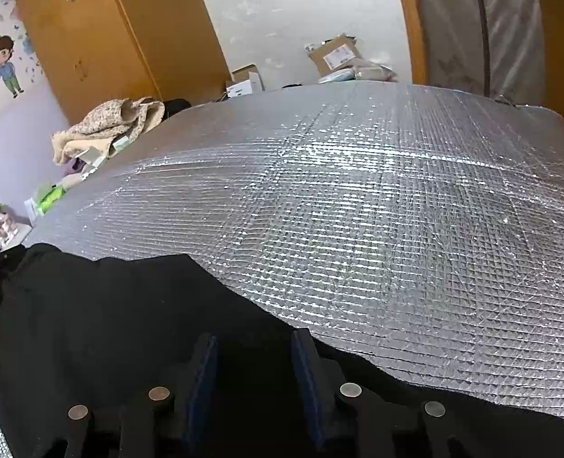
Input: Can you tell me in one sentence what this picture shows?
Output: A black piece of fabric lies on a table covered in shiny silver foil, with dark gripper fingers in the foreground and cardboard boxes and a pale patterned cloth towards the back.
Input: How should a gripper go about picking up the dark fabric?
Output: Pinch a raised fold and lift gently.
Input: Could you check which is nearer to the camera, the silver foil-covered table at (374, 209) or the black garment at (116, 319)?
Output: The black garment sits closer.
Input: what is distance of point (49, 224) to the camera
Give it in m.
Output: I'd say 0.352 metres.
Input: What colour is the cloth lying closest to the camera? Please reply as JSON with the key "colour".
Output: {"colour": "black"}
